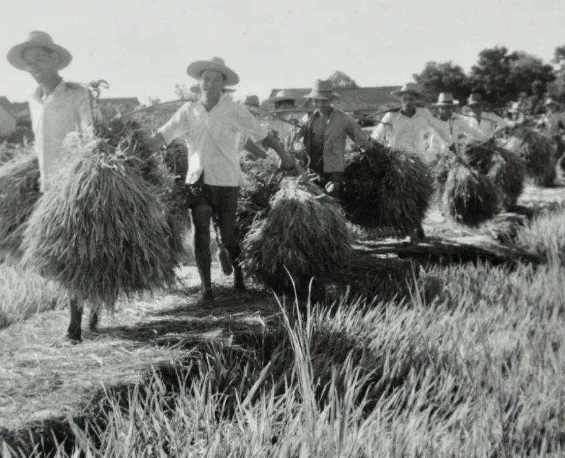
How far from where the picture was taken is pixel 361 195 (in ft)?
19.0

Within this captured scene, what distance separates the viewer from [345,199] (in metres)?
5.86

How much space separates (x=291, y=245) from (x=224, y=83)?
1322mm

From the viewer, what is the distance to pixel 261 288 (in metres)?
4.49

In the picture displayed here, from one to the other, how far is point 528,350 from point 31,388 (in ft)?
7.10

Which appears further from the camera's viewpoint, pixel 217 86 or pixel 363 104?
pixel 363 104

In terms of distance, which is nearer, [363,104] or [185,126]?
[185,126]

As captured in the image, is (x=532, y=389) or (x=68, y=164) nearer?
(x=532, y=389)

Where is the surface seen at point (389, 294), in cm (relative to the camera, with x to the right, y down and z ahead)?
(70, 43, 429)

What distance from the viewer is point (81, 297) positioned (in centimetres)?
325

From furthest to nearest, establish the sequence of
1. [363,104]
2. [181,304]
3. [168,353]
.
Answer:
[363,104] > [181,304] > [168,353]

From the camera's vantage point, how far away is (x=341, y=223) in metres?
4.25

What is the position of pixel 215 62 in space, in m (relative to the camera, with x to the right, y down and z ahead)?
(-0.44, -1.10, 4.32)

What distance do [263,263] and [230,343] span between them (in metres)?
1.23

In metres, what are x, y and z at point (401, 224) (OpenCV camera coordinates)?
(1.04, -0.04, 5.68)

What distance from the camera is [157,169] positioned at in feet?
12.1

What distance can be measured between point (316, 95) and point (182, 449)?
419 cm

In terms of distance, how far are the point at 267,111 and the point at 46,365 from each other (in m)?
2.67

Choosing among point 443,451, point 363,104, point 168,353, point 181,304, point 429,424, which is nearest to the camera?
point 443,451

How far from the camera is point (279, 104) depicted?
66.2ft

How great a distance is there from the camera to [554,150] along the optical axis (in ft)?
42.0

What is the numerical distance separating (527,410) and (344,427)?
0.88 meters

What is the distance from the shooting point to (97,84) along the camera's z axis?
3439 mm
